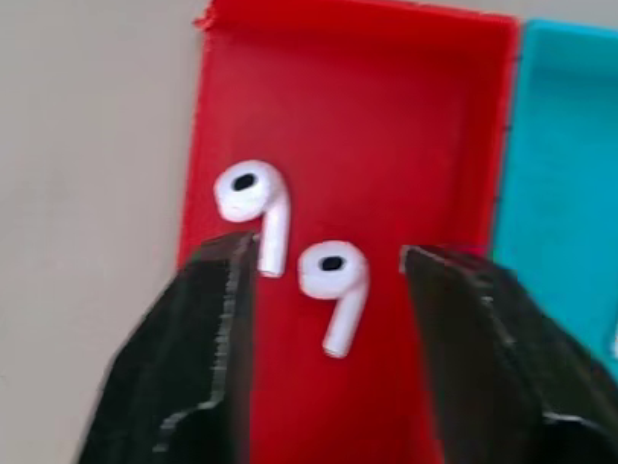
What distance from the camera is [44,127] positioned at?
0.501 ft

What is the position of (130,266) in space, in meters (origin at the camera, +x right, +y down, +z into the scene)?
(-0.046, 0.009, 0.156)

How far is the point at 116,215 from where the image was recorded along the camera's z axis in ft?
0.506

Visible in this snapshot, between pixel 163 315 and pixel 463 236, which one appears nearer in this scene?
pixel 163 315

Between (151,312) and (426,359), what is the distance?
4.3 centimetres

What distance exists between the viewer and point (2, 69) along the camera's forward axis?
0.498ft

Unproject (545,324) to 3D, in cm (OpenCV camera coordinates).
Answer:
(2.8, 1.1, 7.2)

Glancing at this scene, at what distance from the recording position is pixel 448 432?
0.080m

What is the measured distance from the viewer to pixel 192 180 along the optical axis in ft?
0.508

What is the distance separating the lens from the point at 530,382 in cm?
6.4

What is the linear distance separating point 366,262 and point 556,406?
9.6 centimetres

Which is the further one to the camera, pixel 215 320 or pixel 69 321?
pixel 69 321

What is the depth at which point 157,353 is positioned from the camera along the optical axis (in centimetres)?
6.6

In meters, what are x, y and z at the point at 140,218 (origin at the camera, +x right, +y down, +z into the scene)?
(-0.043, -0.004, 0.154)

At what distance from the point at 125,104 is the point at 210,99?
2.2cm

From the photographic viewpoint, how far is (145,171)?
0.153 metres

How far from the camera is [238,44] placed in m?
0.152

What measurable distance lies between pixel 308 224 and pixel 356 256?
1.5cm

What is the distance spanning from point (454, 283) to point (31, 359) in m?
0.123
